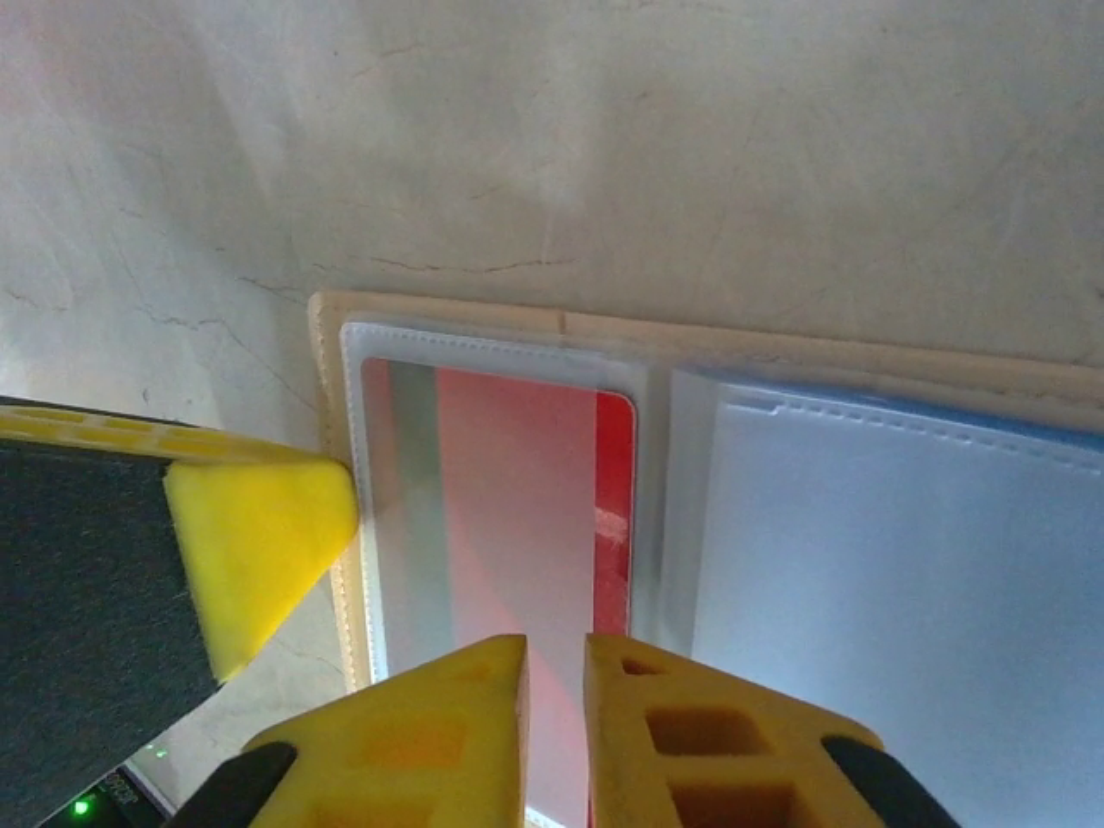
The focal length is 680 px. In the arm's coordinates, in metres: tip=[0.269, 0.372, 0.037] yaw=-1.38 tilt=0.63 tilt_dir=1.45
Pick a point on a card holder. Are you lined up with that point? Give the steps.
Card holder: at (777, 356)
Spot straight below the gripper: (623, 608)
Error right in the picture ≈ 0.021 m
Error up in the picture ≈ 0.043 m
Picture right, in the arm's axes = (cos(yaw), sin(yaw)) = (cos(-1.38), sin(-1.38)) = (0.190, -0.982)
Picture up, in the arm's axes = (-sin(yaw), cos(yaw)) = (0.982, 0.190)
Move = error right × picture right + error up × picture up = 0.021 × (0.190, -0.982) + 0.043 × (0.982, 0.190) = (0.046, -0.012) m
Goal = tip + move = (0.269, 0.372) + (0.046, -0.012) = (0.315, 0.360) m
Length of the move = √(0.046² + (-0.012)²) = 0.048 m
Lined up (within 0.02 m)? 0.048 ≥ 0.02, so no
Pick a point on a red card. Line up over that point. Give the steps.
Red card: at (518, 501)
Spot straight below the gripper: (623, 608)
Error right in the picture ≈ -0.022 m
Error up in the picture ≈ 0.014 m
Picture right, in the arm's axes = (cos(yaw), sin(yaw)) = (cos(-1.38), sin(-1.38)) = (0.190, -0.982)
Picture up, in the arm's axes = (-sin(yaw), cos(yaw)) = (0.982, 0.190)
Move = error right × picture right + error up × picture up = -0.022 × (0.190, -0.982) + 0.014 × (0.982, 0.190) = (0.010, 0.024) m
Goal = tip + move = (0.269, 0.372) + (0.010, 0.024) = (0.279, 0.396) m
Length of the move = √(0.010² + 0.024²) = 0.026 m
Lined up before the move (within 0.02 m)? 0.026 ≥ 0.02, so no
